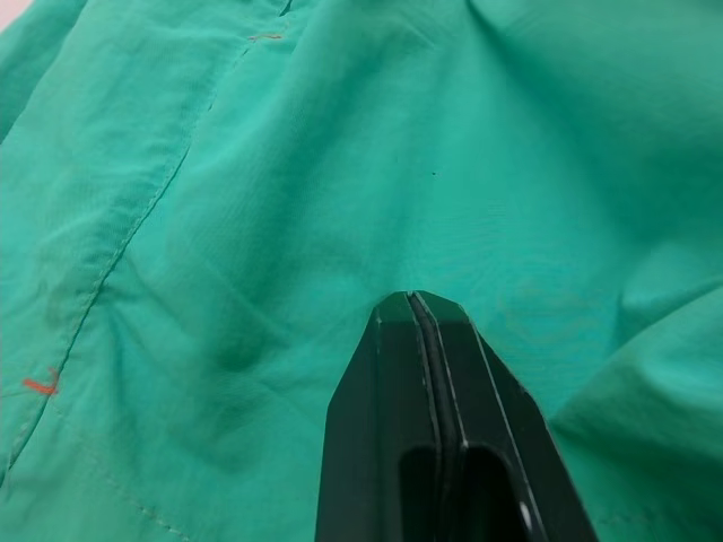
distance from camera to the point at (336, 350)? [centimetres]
The distance between the lens and the point at (336, 350) is 9.3 centimetres.
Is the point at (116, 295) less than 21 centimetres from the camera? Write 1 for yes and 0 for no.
1
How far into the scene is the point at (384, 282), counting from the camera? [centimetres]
The range from the camera to the point at (384, 282) is 9.6 centimetres.
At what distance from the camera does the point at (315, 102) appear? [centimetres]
In this image, the depth of the point at (315, 102) is roughly 10.2 centimetres.
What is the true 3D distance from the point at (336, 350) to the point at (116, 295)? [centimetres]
distance from the point at (336, 350) to the point at (116, 295) is roughly 4.8 centimetres
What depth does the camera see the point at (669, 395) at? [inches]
Relative to the camera, the point at (669, 395) sits at a depth of 2.6 inches.
